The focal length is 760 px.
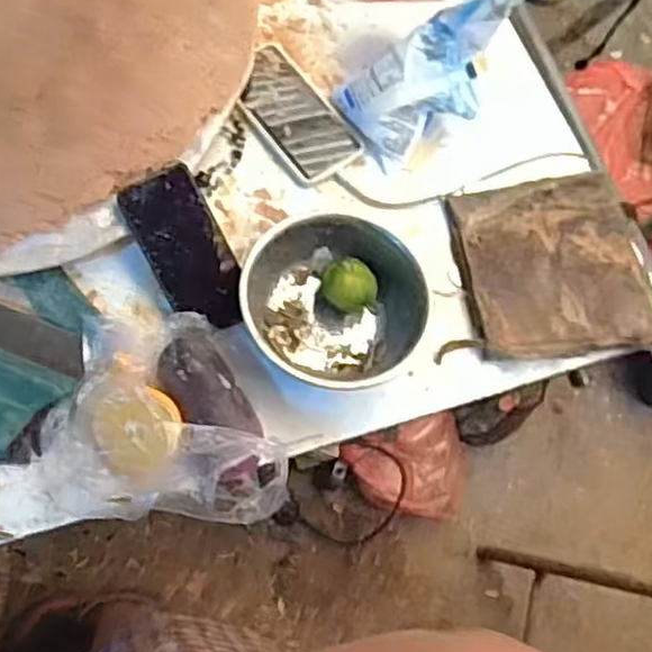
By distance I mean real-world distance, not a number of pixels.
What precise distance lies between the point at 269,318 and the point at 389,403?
13.4 centimetres

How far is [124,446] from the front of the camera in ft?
2.046

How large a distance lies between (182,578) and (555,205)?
855 millimetres

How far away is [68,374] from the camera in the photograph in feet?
2.147

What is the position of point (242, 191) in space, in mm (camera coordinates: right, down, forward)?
(-88, -137, 759)

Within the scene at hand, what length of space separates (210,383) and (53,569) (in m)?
0.760

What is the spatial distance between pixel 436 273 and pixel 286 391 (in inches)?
7.77

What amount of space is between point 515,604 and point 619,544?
0.746ft

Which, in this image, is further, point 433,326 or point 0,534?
point 433,326

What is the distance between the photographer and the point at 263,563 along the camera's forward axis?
1303 millimetres

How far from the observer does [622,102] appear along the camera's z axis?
3.859 feet

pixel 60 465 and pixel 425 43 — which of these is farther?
pixel 425 43

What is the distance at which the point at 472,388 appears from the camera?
0.732 meters

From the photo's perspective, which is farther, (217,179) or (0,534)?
(217,179)

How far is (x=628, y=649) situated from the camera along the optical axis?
1.351 m

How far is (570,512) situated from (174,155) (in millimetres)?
1034

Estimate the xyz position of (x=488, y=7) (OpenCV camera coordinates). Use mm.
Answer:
(147, -298, 724)

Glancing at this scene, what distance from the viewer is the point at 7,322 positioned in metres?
0.652

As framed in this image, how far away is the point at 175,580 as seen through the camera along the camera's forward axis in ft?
4.117

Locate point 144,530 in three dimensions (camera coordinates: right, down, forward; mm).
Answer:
(-311, 345, 1262)

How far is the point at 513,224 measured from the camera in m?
0.777
